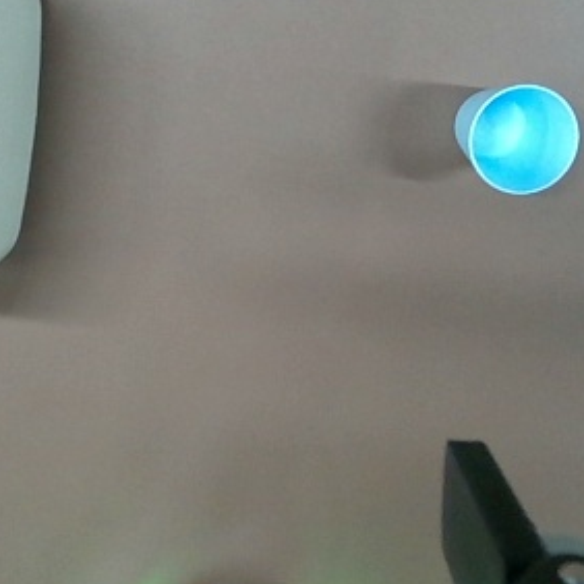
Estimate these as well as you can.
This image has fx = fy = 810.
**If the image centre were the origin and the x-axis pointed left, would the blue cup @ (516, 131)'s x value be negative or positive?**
negative

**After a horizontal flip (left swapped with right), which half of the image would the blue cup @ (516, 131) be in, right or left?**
left

